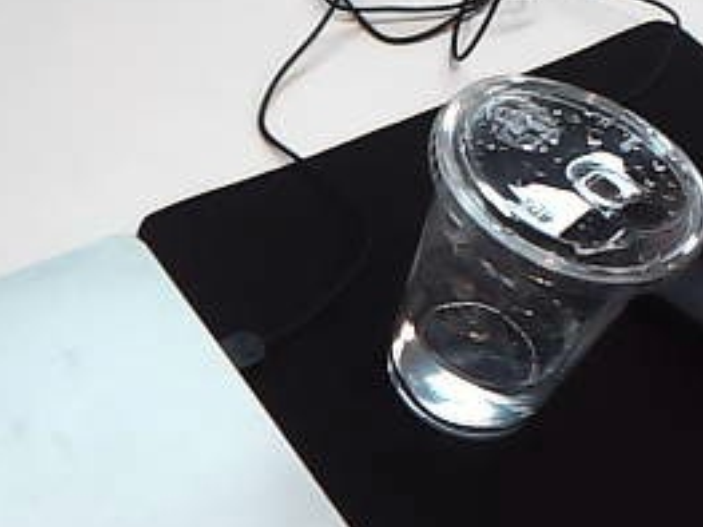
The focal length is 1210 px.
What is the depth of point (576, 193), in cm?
39.7
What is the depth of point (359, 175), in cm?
55.6
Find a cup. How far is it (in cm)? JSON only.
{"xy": [568, 207], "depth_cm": 39.3}
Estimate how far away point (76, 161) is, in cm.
53.0
